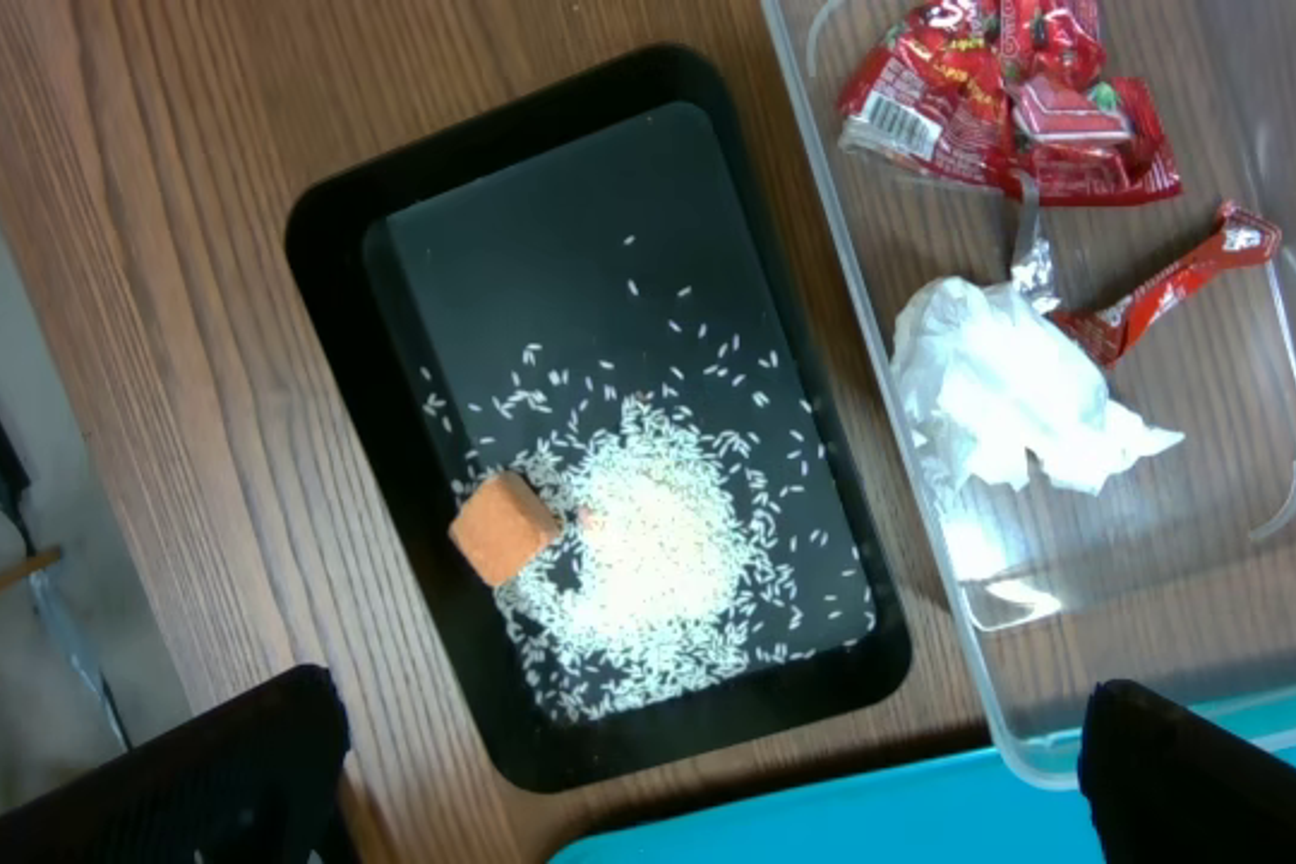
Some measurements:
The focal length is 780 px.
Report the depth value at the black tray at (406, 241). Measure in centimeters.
33.9 centimeters
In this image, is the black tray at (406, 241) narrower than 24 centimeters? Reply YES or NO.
YES
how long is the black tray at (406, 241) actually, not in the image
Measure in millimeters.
276 millimeters
